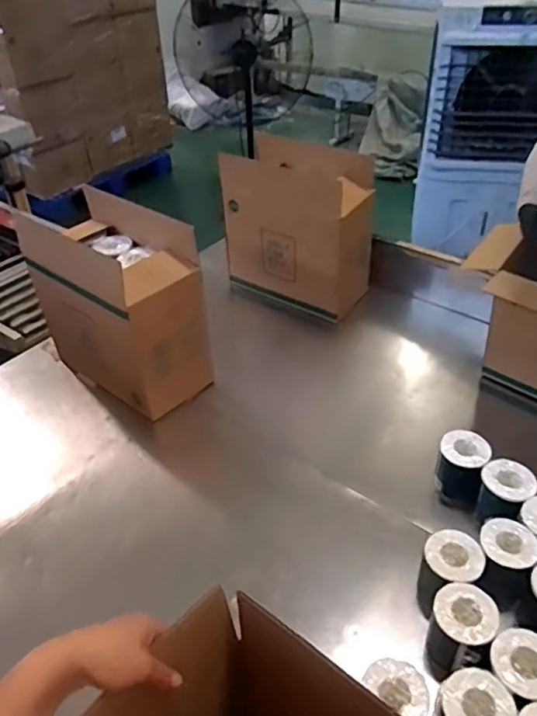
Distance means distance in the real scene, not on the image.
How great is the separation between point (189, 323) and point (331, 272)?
0.471 m

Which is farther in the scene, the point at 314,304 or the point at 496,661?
the point at 314,304

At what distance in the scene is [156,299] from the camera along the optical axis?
1.142 meters

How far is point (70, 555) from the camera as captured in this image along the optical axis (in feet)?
3.572

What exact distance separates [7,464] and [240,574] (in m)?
0.585

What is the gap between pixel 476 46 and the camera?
219.5 cm

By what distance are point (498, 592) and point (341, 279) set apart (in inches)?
33.13

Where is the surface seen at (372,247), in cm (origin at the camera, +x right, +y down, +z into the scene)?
(29.1, -30.8, 160.3)

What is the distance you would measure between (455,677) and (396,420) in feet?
1.920

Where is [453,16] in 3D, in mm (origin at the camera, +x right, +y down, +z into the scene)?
(712, -1311, 2211)

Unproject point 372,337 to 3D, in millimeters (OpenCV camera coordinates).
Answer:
(271, -53, 1496)

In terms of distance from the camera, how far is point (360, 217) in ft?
4.766

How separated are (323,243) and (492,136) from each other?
138.9 centimetres

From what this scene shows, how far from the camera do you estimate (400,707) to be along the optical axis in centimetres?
77.5

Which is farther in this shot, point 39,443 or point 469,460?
point 39,443

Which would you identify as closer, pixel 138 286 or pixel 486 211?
pixel 138 286

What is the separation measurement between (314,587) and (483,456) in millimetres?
399

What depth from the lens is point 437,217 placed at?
262.8 cm

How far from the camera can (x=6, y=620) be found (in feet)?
3.289

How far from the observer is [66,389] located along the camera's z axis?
1.444 m

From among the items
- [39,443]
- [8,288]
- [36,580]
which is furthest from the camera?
[8,288]

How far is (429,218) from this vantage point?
2.642m

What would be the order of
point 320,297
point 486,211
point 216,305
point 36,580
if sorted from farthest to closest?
point 486,211 > point 216,305 > point 320,297 > point 36,580
